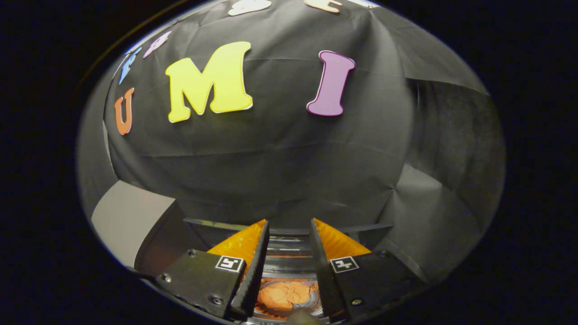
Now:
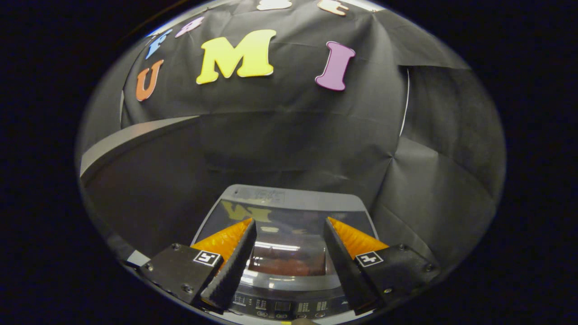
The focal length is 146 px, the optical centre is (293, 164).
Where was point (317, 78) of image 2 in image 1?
[309, 105]
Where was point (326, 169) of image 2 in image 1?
[324, 198]
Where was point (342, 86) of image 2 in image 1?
[340, 110]
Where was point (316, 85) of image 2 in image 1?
[309, 113]
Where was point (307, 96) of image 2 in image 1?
[299, 128]
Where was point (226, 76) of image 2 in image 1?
[199, 112]
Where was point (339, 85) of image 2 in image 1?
[336, 109]
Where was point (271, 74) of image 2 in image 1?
[251, 107]
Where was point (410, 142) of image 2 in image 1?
[413, 171]
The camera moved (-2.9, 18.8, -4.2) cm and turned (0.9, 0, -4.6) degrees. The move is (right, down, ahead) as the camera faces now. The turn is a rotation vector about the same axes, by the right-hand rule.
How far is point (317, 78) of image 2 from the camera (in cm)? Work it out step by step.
In image 1: (309, 105)
Lens distortion: too large to triangulate
Depth ≈ 50.0 cm
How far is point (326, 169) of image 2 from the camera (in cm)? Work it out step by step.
In image 1: (324, 198)
Lens distortion: too large to triangulate
Depth ≈ 73.4 cm
